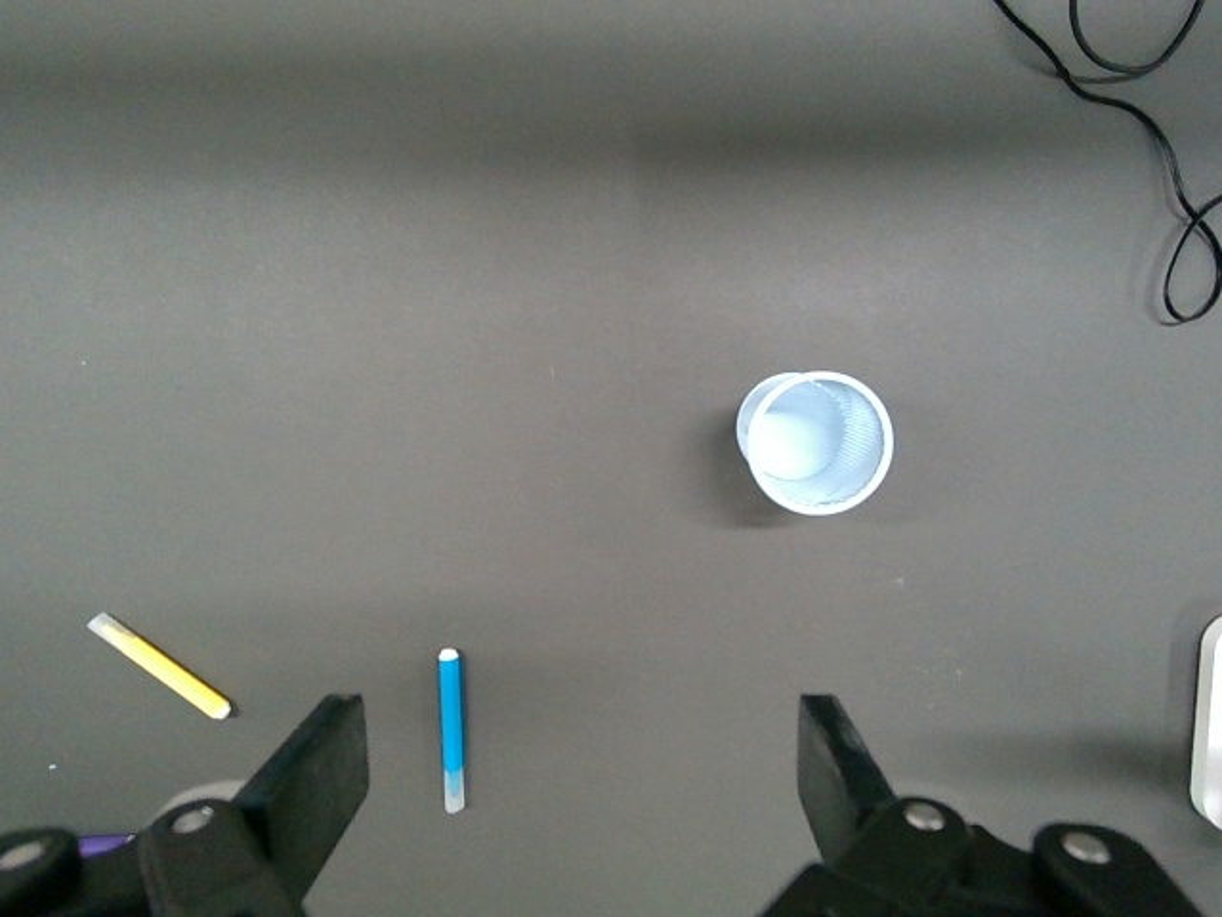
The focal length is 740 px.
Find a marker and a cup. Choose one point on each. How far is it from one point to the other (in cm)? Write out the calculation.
Marker: pixel (447, 660), depth ≈ 57.8 cm
Cup: pixel (816, 438), depth ≈ 54.9 cm
Difference across the image ≈ 32.9 cm
Depth difference = 57.8 - 54.9 = 2.9 cm
Distance = sqrt(difference across the image^2 + depth difference^2) = sqrt(32.9^2 + 2.9^2) = 33.0 cm
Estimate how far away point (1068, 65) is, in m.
0.517
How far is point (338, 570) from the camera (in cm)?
58.9
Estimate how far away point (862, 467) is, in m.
0.485
